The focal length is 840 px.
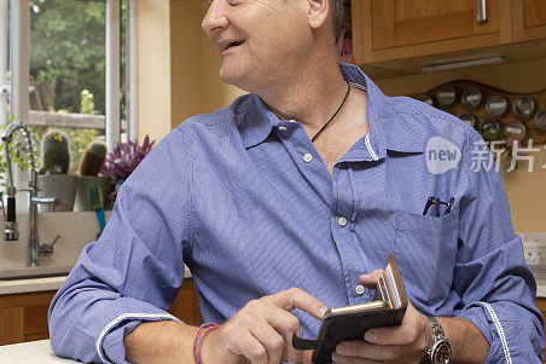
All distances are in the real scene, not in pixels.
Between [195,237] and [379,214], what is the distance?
0.26 meters

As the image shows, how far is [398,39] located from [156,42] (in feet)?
4.97

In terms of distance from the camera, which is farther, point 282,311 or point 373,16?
point 373,16

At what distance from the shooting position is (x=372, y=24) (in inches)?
127

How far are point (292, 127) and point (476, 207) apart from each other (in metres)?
0.29

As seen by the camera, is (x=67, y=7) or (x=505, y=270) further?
(x=67, y=7)

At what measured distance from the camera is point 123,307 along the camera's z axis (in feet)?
3.45

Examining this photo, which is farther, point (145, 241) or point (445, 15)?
point (445, 15)

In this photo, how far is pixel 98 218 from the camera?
11.8 feet

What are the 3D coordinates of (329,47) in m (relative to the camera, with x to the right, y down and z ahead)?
(0.09, -0.22, 1.40)

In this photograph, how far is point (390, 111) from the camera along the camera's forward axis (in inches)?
51.7

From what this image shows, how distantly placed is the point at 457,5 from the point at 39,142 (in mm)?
1876

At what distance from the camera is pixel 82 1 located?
4.07 m

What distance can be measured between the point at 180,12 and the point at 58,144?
1.07 meters

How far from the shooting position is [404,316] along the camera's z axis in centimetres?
91

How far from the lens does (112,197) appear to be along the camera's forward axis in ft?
12.2

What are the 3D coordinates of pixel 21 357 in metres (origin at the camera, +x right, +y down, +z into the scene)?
(-0.32, 0.23, 1.07)

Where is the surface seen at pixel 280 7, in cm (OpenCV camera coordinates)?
(1, -27, 130)

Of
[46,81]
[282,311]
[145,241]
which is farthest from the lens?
[46,81]

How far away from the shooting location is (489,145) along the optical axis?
10.4ft

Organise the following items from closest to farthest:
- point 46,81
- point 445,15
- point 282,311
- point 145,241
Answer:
1. point 282,311
2. point 145,241
3. point 445,15
4. point 46,81

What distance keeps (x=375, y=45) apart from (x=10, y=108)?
163 cm

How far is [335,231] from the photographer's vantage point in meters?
1.19
